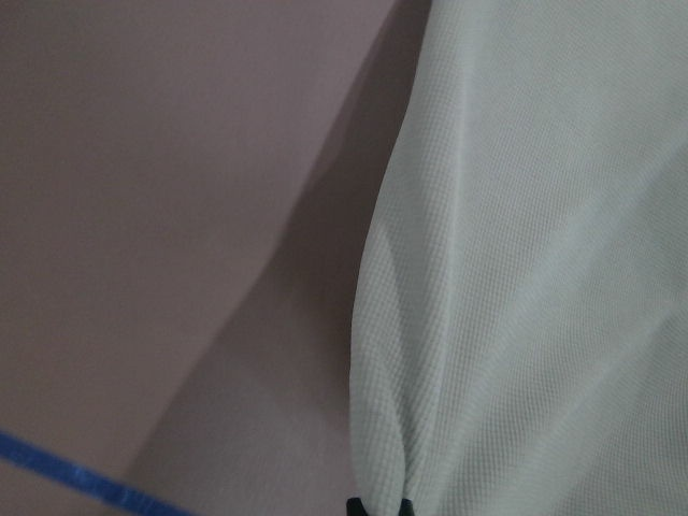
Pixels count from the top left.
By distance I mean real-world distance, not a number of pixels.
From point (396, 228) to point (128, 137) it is 12 cm.
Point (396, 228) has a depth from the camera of 18 cm.
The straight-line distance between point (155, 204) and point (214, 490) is 13 cm.
